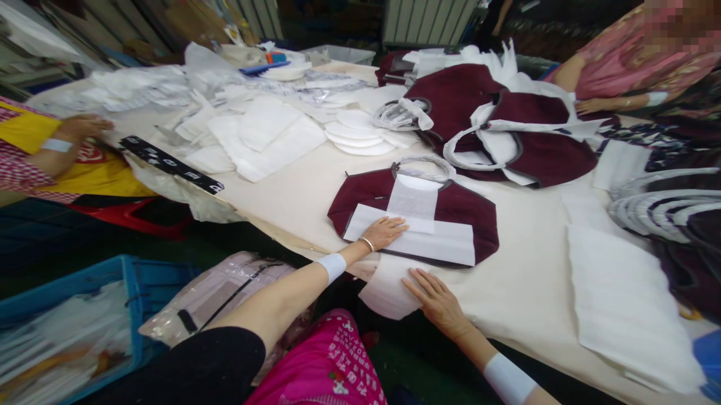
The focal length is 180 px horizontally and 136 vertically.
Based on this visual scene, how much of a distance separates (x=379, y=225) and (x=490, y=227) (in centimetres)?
32.2

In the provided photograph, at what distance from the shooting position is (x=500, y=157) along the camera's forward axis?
24.77 inches

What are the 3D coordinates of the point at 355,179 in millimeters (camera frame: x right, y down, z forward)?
(-23, -100, 611)

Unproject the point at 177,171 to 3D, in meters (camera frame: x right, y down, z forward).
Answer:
(-0.688, -0.147, 0.655)

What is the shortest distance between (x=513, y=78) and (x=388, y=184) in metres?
0.837

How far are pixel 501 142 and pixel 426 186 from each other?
1.195 feet

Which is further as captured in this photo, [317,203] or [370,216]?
[317,203]

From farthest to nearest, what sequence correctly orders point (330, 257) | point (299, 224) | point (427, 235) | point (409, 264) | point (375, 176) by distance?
1. point (375, 176)
2. point (299, 224)
3. point (427, 235)
4. point (409, 264)
5. point (330, 257)

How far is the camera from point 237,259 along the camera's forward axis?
0.665m

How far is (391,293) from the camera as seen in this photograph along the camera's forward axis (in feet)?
1.346

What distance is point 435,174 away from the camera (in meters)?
0.650

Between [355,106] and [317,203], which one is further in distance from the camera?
[355,106]

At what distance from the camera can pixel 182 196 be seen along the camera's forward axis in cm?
74.6

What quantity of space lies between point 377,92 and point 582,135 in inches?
36.82

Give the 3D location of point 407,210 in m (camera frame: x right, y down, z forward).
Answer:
(0.144, 0.040, 0.550)

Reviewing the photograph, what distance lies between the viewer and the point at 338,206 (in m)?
0.528

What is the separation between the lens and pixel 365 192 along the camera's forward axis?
0.587m

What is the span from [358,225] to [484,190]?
1.630 feet

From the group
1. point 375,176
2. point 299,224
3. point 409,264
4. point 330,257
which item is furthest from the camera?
point 375,176

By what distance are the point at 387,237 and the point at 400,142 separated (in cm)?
54.9

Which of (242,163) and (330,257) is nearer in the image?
(330,257)

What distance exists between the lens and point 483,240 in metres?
0.470

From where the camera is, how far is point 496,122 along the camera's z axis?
2.002 feet
